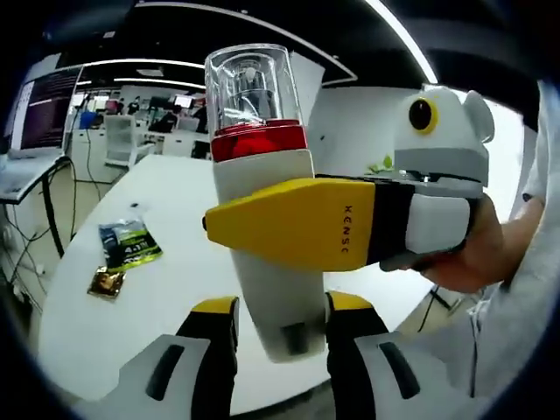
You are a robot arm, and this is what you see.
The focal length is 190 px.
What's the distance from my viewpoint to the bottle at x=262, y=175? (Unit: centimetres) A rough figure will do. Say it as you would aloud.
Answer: six centimetres
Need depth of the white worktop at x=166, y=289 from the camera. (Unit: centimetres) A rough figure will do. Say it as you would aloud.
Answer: twenty-two centimetres
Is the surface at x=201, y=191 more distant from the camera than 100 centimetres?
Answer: nope
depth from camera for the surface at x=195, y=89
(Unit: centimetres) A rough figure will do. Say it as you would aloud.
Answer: four hundred thirteen centimetres
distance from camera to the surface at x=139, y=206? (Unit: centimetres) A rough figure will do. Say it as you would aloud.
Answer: thirty-eight centimetres
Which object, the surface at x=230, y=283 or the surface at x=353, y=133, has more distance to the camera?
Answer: the surface at x=353, y=133
